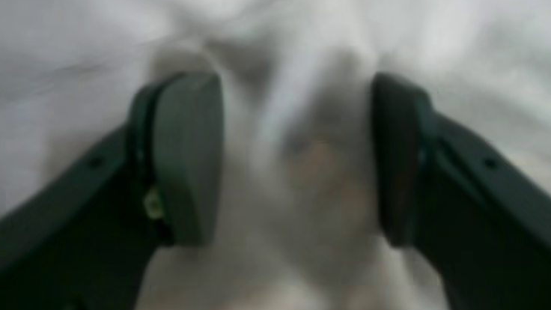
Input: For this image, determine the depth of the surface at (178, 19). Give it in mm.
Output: 127 mm
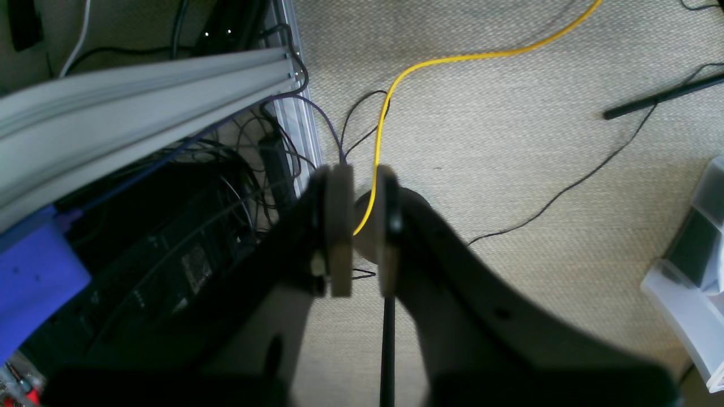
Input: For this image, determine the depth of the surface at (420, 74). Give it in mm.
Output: 589 mm
